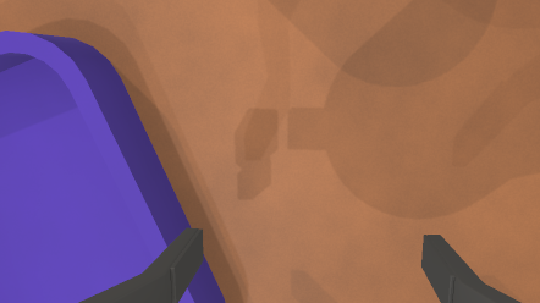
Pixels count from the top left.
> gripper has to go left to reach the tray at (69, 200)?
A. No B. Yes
B.
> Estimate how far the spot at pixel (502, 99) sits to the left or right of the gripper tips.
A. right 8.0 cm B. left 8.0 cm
A.
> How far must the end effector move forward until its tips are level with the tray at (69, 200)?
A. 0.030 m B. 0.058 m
A.
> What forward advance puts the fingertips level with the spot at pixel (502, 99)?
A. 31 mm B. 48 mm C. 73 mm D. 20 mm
A.
